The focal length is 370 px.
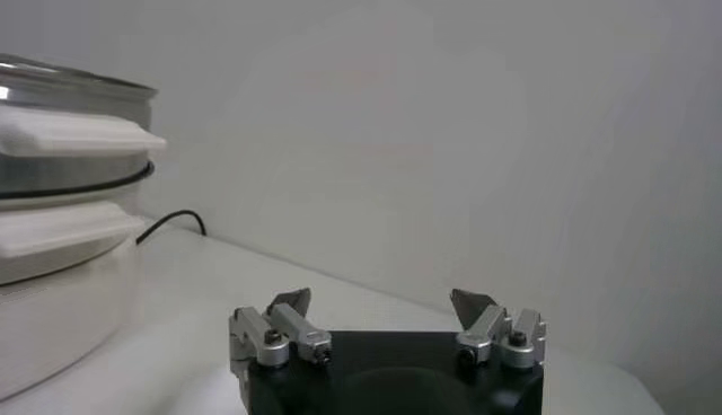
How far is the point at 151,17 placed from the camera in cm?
57.8

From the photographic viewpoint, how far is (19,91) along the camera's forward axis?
20.0cm

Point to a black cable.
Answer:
(165,219)

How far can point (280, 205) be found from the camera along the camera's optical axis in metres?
0.56

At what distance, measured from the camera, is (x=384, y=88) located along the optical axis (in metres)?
0.49

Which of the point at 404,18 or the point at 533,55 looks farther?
the point at 404,18

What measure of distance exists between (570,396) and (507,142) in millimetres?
294

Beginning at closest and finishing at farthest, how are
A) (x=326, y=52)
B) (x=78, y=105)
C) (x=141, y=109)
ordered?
(x=78, y=105)
(x=141, y=109)
(x=326, y=52)

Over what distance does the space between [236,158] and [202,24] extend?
208mm

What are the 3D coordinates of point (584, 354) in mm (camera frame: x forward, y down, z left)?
(478, 190, -287)

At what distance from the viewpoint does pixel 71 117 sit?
21.6 centimetres

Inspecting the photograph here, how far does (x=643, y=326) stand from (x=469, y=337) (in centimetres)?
43.2

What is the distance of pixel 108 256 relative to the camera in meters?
0.30

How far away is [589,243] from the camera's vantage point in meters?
0.45

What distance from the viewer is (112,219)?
0.829ft

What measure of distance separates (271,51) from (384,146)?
0.22m

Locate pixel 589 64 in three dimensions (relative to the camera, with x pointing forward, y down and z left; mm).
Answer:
(417, -164, -255)

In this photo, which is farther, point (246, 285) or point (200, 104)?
point (200, 104)
